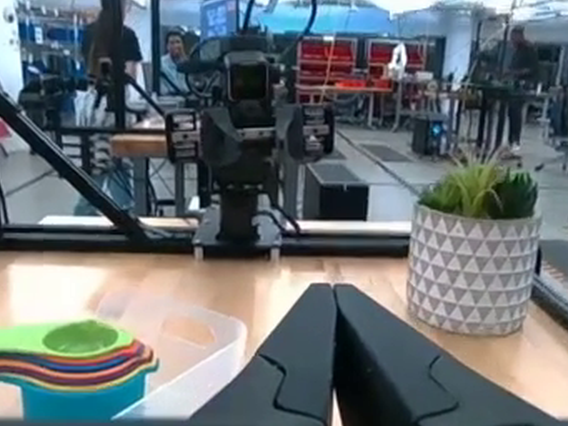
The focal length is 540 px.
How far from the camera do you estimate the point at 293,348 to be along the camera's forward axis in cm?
7.5

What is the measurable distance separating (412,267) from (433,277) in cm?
3.7

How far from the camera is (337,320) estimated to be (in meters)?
0.087

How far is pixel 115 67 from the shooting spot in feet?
7.324

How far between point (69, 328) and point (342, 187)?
219.8 centimetres

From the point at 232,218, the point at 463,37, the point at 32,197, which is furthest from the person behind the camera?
the point at 463,37

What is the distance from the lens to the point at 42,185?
3750 mm

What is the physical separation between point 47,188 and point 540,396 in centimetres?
375.8

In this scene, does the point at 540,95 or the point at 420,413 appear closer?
the point at 420,413

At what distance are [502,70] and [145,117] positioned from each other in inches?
153.98

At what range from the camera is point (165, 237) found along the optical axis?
0.780 m

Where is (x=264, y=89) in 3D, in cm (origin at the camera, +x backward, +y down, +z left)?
(-62.0, -14.1, 2.3)

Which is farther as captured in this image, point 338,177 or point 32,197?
point 32,197

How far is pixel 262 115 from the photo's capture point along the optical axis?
62.2 centimetres

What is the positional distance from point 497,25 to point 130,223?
4994 mm

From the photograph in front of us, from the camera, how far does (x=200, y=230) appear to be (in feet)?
2.665

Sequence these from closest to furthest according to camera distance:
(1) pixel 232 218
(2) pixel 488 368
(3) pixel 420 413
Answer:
(3) pixel 420 413, (2) pixel 488 368, (1) pixel 232 218

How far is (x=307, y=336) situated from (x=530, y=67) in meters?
5.575

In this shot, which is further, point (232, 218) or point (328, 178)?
point (328, 178)

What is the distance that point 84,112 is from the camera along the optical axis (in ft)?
6.879

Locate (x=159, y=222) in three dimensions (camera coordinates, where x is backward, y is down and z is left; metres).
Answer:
(-0.877, 0.015, 0.203)

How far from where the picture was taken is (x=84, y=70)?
2.119 meters

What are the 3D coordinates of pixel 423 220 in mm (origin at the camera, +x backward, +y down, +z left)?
(-567, 8, -147)
